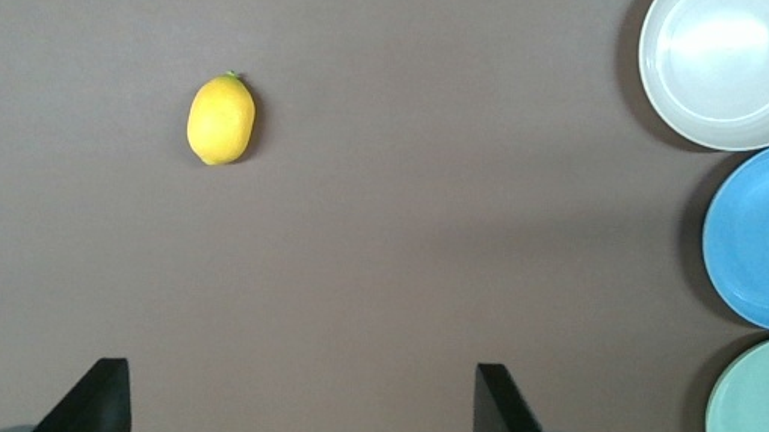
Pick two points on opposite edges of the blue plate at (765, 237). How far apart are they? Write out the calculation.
Physical size: about 17.8 cm
Edges: (759, 153), (759, 325)
Apparent size = 325 - 153 = 172 px
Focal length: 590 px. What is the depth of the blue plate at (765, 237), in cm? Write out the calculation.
Distance from the camera = focal length * physical size / apparent size = 590 * 17.8 / 172 = 61.1 cm
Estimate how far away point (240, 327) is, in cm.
63.8
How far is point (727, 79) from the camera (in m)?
0.579
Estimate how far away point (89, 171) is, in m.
0.622
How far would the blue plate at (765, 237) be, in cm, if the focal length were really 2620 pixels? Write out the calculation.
Distance from the camera = focal length * physical size / apparent size = 2620 * 17.8 / 172 = 271.1 cm
